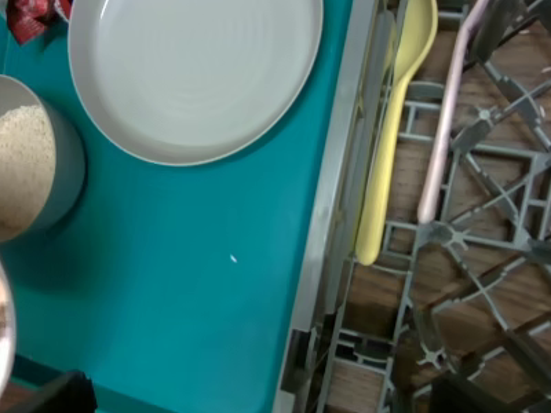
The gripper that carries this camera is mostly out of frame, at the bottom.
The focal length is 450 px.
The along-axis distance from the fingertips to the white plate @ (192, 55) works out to 26.6 cm.
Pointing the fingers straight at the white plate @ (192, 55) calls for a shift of 5.0 cm left and 5.4 cm up.
